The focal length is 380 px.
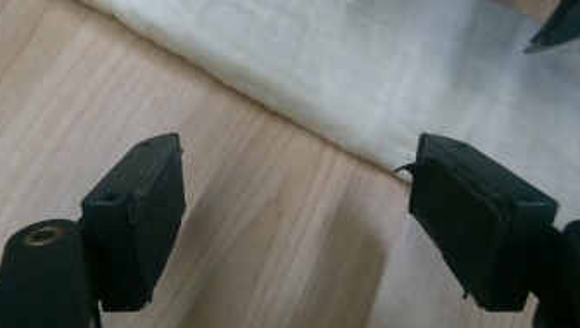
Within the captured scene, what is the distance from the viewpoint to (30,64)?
0.12 metres

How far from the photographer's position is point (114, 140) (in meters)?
0.12

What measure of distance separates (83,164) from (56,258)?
6.0 centimetres

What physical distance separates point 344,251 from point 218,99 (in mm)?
65

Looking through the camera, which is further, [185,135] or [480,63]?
[480,63]

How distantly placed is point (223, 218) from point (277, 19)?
0.250 feet

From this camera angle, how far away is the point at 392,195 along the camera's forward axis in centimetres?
12.3

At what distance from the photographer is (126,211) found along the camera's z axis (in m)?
0.07

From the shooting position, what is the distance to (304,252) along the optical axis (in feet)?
0.37

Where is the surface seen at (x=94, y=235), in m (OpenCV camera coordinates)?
(-0.035, 0.013, 0.066)

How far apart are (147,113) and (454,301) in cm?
11.3

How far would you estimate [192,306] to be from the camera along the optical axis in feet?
0.34

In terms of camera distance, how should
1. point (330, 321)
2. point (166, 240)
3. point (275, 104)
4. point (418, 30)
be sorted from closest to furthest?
point (166, 240)
point (330, 321)
point (275, 104)
point (418, 30)

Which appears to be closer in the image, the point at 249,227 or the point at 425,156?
the point at 425,156

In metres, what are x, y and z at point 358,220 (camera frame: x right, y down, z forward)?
(0.021, 0.018, 0.119)

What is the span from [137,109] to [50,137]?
2.8 centimetres

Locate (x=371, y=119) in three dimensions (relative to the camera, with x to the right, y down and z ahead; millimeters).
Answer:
(28, -15, 133)

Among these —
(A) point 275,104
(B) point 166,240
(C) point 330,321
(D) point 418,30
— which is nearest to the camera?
(B) point 166,240

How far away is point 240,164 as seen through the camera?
120mm

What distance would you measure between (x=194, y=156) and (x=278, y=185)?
0.094 feet

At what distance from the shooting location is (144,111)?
0.12 metres

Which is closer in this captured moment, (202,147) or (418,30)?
(202,147)

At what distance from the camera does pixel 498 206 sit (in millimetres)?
68
